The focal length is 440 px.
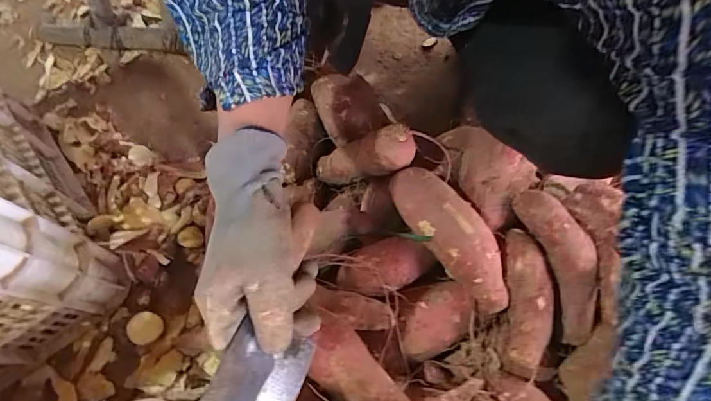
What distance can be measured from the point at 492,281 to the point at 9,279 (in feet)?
1.361

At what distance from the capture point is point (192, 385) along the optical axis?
1.563 feet

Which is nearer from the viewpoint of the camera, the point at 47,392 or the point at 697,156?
the point at 697,156

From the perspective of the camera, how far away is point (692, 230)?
0.645ft

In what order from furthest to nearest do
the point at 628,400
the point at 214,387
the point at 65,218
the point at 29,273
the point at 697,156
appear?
the point at 65,218 → the point at 29,273 → the point at 214,387 → the point at 628,400 → the point at 697,156

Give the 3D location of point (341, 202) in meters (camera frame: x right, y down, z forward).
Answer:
(-0.017, 0.002, 0.538)

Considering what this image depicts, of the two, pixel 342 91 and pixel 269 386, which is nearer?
pixel 269 386

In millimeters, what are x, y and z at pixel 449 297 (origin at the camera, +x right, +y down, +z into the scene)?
(89, 91, 415)

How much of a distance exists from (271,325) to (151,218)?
331mm

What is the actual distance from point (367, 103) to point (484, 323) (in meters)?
0.291

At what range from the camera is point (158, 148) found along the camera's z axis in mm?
610

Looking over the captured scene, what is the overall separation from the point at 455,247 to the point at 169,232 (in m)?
0.364

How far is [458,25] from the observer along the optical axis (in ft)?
1.203

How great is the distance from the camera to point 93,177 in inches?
23.46

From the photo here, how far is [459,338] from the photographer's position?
1.383ft

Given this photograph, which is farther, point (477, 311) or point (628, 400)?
point (477, 311)

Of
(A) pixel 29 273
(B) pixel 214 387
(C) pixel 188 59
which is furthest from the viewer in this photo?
(C) pixel 188 59

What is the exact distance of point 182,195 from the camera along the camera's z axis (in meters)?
0.572

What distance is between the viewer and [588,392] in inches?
14.95

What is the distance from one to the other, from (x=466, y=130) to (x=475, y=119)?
0.283 feet

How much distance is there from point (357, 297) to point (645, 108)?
0.921 ft

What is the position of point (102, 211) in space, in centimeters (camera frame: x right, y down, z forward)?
(-32.9, 1.4, 57.4)

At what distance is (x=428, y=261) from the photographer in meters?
0.447
